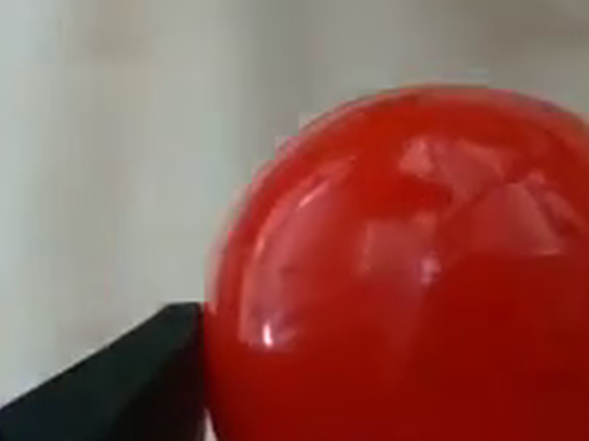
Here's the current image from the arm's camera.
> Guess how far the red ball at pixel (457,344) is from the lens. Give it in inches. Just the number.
3.2
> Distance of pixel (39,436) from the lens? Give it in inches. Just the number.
2.9
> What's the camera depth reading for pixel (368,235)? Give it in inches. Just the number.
3.3
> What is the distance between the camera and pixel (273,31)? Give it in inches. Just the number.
13.5
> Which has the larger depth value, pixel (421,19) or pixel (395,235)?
pixel (421,19)
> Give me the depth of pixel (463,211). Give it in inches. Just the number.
3.3
